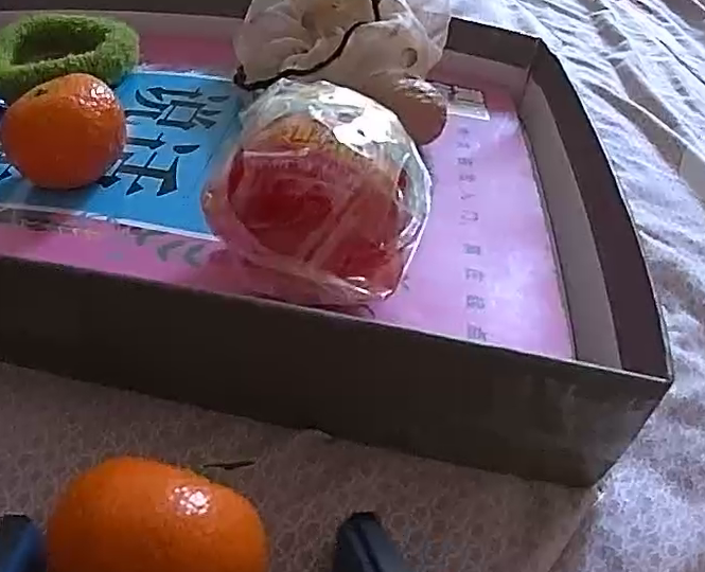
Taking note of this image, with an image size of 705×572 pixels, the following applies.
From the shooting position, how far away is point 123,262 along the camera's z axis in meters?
0.174

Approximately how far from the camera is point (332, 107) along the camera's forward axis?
15.1 centimetres

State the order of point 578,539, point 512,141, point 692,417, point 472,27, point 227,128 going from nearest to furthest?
1. point 578,539
2. point 692,417
3. point 227,128
4. point 512,141
5. point 472,27

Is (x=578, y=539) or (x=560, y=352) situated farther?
(x=560, y=352)

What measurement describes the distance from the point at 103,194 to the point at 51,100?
0.035 m

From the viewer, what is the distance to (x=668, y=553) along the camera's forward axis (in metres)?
0.132

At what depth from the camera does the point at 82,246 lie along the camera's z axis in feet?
0.581

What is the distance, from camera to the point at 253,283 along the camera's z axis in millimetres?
142

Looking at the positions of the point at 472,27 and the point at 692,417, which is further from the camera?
the point at 472,27

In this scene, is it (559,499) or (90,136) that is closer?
(559,499)

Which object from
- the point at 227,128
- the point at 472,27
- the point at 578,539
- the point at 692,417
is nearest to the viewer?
the point at 578,539

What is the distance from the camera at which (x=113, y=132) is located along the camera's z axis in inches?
7.48

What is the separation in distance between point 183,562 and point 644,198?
240 mm

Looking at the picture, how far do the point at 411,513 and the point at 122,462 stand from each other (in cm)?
6.5

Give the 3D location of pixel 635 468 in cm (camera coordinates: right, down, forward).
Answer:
(7.5, 4.3, 15.2)

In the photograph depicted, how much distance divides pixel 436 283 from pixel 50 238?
4.46 inches

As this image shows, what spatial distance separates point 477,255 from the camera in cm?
19.7

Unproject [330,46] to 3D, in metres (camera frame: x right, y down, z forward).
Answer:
(-0.005, -0.093, 0.243)

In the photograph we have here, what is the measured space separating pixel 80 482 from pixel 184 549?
22mm

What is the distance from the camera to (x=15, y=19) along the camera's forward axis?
306 mm

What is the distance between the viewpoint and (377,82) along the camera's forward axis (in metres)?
0.230

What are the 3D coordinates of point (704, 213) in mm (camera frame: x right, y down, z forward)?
(160, -36, 261)

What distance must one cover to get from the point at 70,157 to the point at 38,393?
8.1 centimetres
